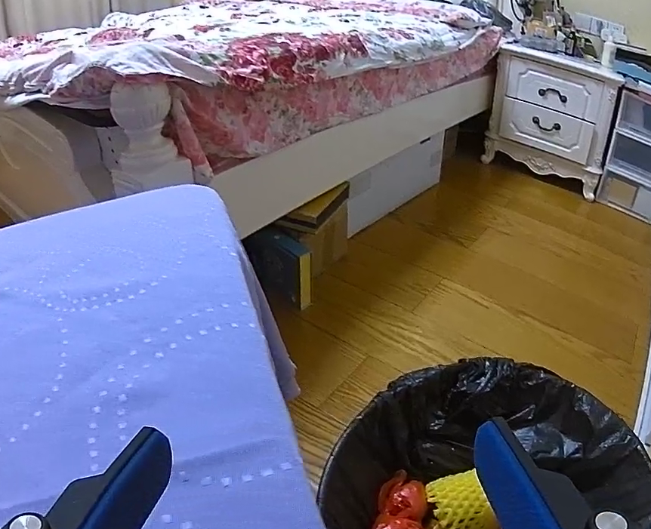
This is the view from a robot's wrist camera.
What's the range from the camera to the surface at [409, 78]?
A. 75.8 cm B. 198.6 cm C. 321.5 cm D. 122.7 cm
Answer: D
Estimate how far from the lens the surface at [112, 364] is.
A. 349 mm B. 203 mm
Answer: B
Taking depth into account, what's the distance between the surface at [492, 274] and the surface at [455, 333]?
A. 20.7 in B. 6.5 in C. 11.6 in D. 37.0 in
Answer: C
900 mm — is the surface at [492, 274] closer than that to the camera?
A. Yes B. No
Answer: B
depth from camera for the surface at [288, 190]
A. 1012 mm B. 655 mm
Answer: A
